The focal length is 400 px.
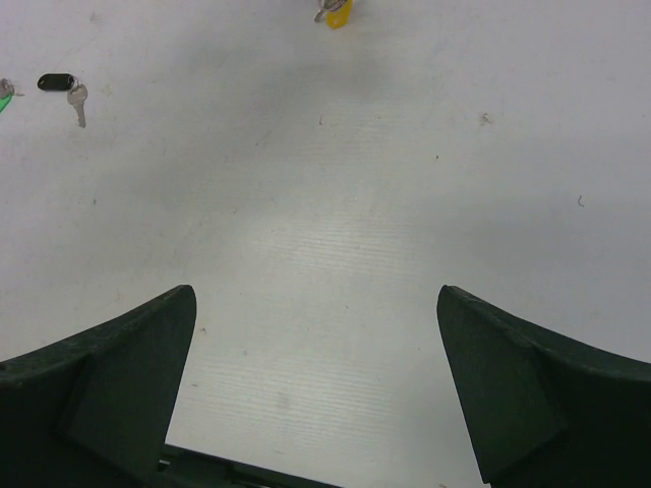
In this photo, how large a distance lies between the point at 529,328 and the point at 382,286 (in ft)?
0.797

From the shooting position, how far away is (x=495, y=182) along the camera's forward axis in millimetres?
329

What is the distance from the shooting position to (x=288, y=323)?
35.6cm

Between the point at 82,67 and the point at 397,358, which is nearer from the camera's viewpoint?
the point at 397,358

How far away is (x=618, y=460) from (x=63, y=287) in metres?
0.482

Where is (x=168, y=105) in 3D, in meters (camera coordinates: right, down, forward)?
(-0.163, -0.145, 0.419)

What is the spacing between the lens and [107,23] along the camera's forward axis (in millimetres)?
456

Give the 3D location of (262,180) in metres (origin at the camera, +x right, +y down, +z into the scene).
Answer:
(-0.057, -0.059, 0.381)

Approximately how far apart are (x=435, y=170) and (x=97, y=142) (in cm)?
36.1

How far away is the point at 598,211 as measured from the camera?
307mm

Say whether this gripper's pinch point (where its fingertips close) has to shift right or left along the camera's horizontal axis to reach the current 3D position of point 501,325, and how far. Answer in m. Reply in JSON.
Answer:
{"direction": "right", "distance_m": 0.047}

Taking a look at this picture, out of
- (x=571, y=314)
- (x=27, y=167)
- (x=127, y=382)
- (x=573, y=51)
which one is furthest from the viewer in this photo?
(x=27, y=167)

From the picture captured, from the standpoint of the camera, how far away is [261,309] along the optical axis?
36.3 centimetres

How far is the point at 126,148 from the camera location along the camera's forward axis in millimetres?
425

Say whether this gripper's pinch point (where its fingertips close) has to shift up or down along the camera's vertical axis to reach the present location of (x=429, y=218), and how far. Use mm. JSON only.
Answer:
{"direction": "up", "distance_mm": 39}

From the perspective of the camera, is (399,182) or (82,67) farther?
(82,67)

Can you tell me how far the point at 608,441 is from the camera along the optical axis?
63mm

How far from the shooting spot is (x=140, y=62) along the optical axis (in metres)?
0.436

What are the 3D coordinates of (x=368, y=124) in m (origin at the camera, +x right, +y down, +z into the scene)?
(0.041, -0.107, 0.363)

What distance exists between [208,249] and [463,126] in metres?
0.258

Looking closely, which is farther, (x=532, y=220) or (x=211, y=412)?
(x=211, y=412)

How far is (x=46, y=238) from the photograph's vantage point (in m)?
0.435

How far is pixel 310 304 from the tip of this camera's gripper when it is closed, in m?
0.207

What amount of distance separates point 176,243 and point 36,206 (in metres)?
0.189

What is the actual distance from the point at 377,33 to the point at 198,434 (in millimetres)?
407

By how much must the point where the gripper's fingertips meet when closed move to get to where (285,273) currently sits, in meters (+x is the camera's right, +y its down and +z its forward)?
(-0.031, 0.010, 0.214)

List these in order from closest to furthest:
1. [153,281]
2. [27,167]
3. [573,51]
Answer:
[573,51]
[153,281]
[27,167]
